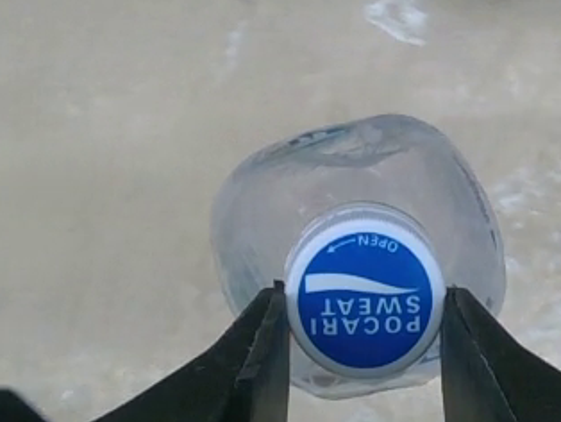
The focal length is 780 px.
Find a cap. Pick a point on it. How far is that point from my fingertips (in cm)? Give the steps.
Where the fingertips would meet: pixel (367, 315), depth ~ 14.6 cm
Cap: pixel (363, 285), depth ~ 13.5 cm
Ahead = object depth - fingertip depth = 13.5 - 14.6 = -1.1 cm
Right of the fingertips ~ -0.1 cm
Down from the fingertips ~ -0.8 cm
Distance = sqrt(ahead**2 + right**2 + down**2) = sqrt((-1.1)**2 + (-0.1)**2 + (-0.8)**2) = 1.4 cm
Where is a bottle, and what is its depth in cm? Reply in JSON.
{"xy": [352, 213], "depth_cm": 14.1}
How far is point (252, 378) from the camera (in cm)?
9.4
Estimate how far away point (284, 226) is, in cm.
17.4
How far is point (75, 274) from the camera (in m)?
0.388
